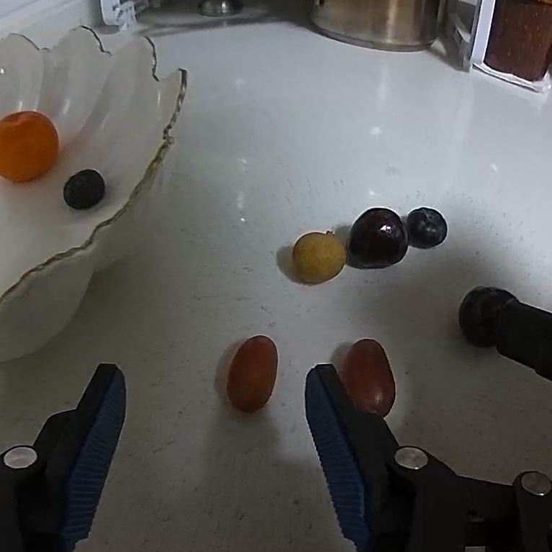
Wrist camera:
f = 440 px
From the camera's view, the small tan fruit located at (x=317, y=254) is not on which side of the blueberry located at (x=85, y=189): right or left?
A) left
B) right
A) left
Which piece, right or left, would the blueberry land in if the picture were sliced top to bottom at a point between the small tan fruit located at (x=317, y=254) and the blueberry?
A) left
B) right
A) left
